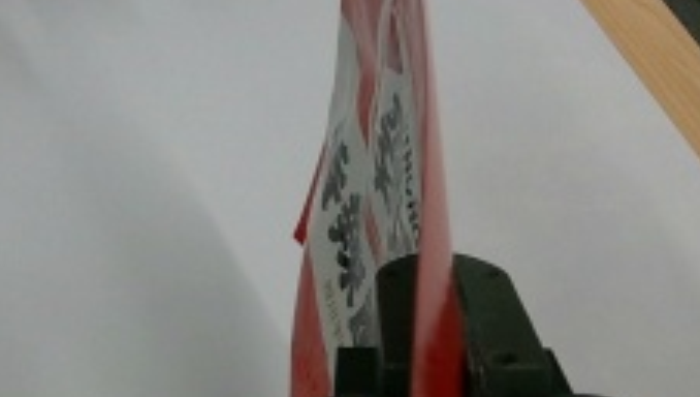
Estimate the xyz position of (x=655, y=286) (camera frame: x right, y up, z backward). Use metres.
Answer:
(0.189, -0.054, -0.404)

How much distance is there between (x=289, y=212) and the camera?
39.3 cm

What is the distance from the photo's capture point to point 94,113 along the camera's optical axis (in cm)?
40.5

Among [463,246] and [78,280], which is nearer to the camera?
[78,280]

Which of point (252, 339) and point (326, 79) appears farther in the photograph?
point (326, 79)

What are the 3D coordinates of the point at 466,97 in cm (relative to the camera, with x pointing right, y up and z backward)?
(7.7, 6.5, -44.8)

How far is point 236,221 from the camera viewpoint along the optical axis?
0.386 m

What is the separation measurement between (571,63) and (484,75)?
6.7 centimetres

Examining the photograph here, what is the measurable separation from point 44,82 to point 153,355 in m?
0.179

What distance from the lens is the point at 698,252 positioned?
0.419 metres

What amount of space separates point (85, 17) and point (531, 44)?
29.2 cm

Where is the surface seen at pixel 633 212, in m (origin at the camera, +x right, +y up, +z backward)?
(0.182, -0.009, -0.425)

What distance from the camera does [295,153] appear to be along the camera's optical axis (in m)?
0.411

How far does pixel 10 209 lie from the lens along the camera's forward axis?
37.2cm

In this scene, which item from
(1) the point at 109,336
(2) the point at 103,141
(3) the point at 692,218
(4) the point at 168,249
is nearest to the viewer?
(1) the point at 109,336

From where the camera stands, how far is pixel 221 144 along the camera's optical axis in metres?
0.407

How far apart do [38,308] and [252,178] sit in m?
0.134

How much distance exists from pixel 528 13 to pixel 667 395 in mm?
276

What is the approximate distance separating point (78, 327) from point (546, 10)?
1.228 feet

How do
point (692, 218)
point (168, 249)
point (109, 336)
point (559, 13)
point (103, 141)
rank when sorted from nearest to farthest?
point (109, 336) → point (168, 249) → point (103, 141) → point (692, 218) → point (559, 13)

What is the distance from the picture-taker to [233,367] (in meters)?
0.349

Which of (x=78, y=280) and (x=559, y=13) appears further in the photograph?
(x=559, y=13)

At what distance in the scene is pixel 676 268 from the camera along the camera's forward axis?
412 mm
